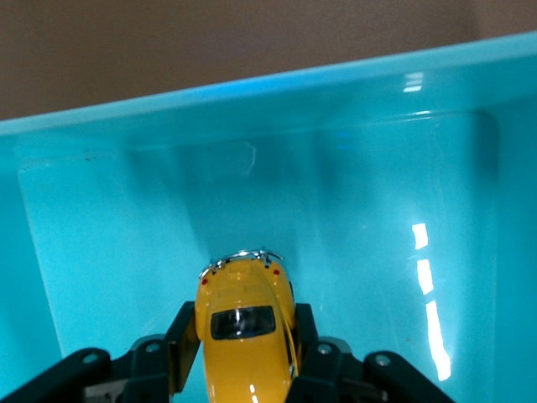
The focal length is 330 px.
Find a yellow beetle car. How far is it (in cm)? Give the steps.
Pixel: (245, 302)
Endpoints: (196, 329), (294, 325)
Span in the image = √((294 - 196)² + (329 - 325)²) = 98 px
Actual span ≈ 4.2 cm
Distance from the camera = focal length · actual span / span in the image = 330 · 4.2 / 98 = 14.1 cm
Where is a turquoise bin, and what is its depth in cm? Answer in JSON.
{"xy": [383, 171], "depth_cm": 17.0}
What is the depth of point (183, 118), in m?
0.11
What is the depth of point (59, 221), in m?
0.23
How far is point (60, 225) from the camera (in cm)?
22.7
